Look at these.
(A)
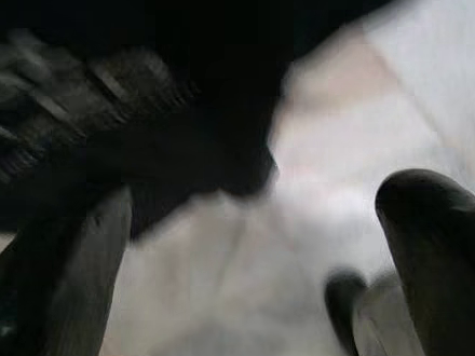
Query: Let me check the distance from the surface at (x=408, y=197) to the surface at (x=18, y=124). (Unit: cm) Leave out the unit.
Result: 18.6
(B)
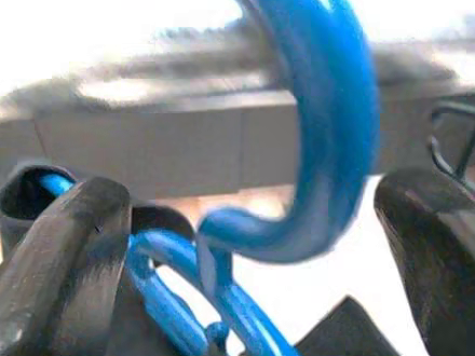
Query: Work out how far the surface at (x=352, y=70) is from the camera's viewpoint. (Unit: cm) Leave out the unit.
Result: 6.4
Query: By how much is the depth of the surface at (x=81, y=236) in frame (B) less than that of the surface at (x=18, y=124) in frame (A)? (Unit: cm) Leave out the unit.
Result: 13.7
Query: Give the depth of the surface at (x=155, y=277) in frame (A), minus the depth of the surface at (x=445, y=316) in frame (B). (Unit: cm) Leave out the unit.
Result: 59.6
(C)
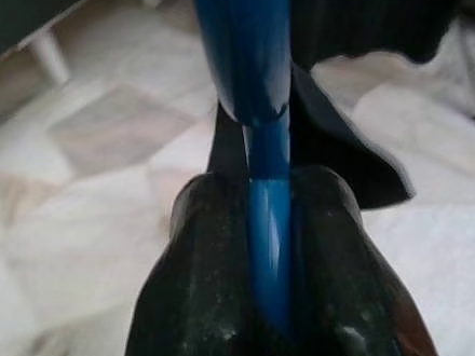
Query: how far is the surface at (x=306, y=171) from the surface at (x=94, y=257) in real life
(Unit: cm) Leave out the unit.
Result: 79.3
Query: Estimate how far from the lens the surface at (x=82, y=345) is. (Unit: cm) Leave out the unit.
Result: 73.2
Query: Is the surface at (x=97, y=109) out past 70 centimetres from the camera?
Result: Yes
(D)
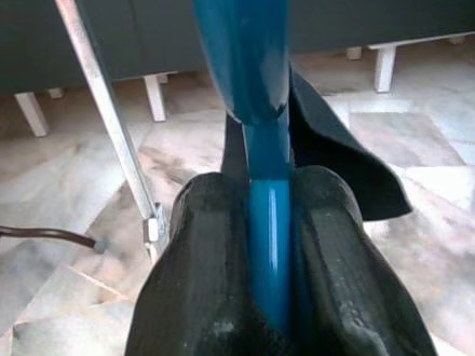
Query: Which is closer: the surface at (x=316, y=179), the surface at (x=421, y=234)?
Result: surface at (x=316, y=179)
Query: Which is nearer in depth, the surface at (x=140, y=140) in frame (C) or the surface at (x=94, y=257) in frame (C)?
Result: surface at (x=94, y=257) in frame (C)
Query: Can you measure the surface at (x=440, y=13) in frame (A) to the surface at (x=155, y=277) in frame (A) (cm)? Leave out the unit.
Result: 61.4
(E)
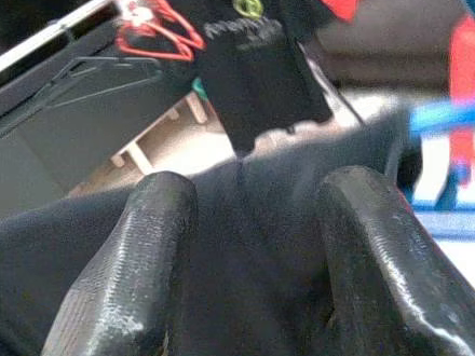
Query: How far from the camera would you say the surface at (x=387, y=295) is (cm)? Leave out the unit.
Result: 6.2
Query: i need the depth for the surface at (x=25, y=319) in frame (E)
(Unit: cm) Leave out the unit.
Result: 17.5
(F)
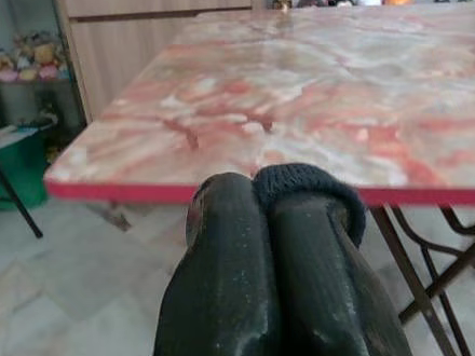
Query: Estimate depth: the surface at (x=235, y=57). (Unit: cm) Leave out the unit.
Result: 70.9
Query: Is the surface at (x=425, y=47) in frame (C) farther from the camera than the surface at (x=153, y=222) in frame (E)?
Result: Yes
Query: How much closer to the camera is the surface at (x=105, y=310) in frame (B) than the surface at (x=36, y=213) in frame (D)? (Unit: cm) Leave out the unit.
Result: 103.7
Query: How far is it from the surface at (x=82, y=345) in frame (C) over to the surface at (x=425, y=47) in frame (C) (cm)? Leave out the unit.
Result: 79.9
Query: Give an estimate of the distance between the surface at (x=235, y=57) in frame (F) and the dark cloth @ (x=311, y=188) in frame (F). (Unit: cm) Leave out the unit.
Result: 65.2
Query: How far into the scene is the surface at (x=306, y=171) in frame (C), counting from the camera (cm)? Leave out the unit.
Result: 8.9
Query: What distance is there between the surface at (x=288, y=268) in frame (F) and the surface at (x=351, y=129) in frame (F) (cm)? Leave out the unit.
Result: 39.2
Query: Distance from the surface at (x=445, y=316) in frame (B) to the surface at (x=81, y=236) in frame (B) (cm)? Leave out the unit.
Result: 6.2
